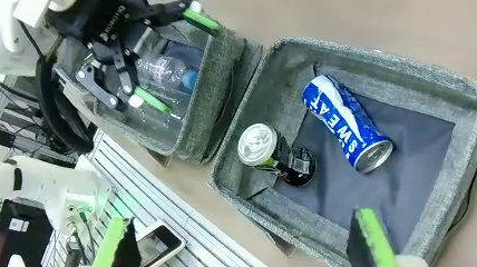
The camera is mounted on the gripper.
To tow the blue can at [367, 148] closer to the centre of the photo, which side of it should the rope be tied to, right or left? Return JSON. -> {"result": "left"}
If the dark can at [263, 149] were shoved straight toward the blue can at [367, 148], which way would it slide in the camera's view, left or right? Return JSON. -> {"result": "right"}
